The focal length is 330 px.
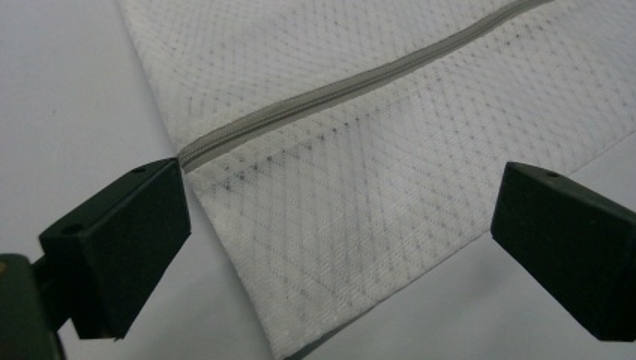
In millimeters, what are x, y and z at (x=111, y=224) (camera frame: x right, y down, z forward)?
(-41, 9, 64)

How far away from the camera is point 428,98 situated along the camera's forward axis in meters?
0.162

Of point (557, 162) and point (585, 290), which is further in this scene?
point (557, 162)

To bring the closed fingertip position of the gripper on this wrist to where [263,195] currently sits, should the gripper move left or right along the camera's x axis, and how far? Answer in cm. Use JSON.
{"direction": "left", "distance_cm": 3.3}

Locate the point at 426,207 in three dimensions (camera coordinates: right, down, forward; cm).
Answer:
(4.5, 1.1, 13.5)

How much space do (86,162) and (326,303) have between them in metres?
0.123

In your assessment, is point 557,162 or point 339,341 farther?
point 557,162

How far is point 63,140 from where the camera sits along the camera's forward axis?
0.497 feet

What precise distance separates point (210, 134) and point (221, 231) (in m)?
0.049

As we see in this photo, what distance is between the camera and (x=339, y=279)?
120mm

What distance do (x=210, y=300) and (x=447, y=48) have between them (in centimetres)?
17.1

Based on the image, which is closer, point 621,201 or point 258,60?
point 621,201

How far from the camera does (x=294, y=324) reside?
0.371ft

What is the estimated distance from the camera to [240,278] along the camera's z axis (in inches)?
4.75

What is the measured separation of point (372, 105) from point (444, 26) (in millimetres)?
74

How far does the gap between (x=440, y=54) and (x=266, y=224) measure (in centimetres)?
13.1

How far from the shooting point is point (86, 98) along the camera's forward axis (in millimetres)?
164

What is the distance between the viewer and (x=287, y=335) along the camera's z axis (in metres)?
0.111

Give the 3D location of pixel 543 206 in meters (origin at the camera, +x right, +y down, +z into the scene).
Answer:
(0.053, 0.006, 0.077)

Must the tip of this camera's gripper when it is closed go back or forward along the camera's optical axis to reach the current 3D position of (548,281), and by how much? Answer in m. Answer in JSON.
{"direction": "back", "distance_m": 0.035}

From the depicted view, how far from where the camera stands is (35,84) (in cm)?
16.9

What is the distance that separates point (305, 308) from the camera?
0.115 metres

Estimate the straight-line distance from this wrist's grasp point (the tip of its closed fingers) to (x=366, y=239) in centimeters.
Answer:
2.8

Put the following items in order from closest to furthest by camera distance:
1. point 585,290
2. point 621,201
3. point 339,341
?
point 585,290 < point 339,341 < point 621,201

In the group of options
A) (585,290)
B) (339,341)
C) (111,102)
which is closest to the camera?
(585,290)

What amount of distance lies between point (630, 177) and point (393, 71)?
116mm

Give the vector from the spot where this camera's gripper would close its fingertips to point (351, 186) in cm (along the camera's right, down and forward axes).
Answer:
(0.4, 0.1, 2.7)
